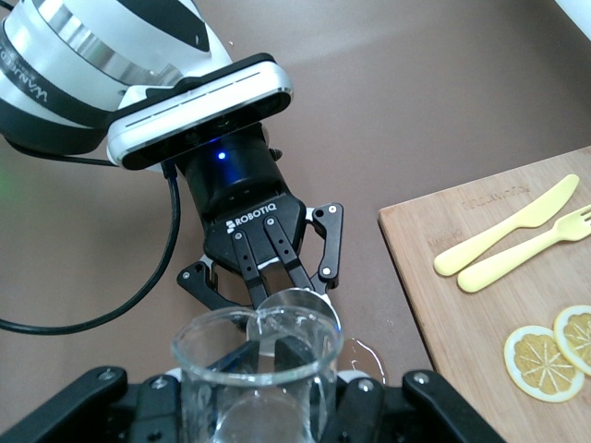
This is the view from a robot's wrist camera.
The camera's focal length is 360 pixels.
what depth is the spot at pixel (376, 338) at
Answer:
0.352 m
what depth is the spot at pixel (237, 425) at
Answer:
0.094 m
what depth is the spot at pixel (89, 257) at
Answer:
0.466 m
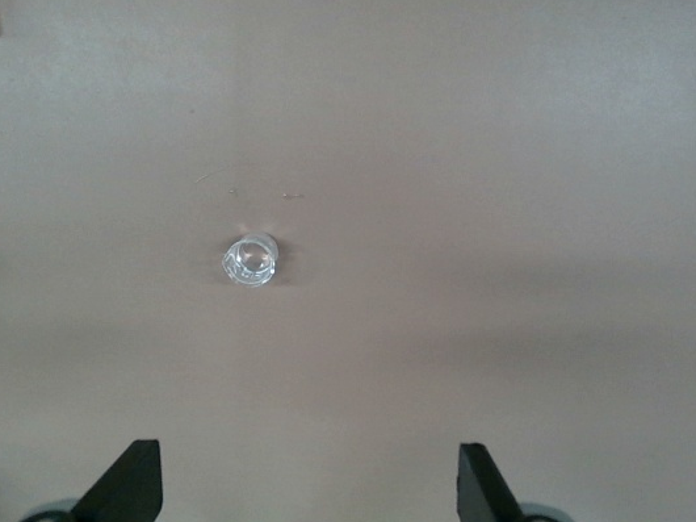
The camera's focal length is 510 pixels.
what depth is the spot at pixel (478, 184) at
Answer:
0.546 m
what depth is the spot at pixel (640, 468) at
Answer:
0.632 m
what depth is the spot at pixel (671, 165) at
Answer:
0.545 m
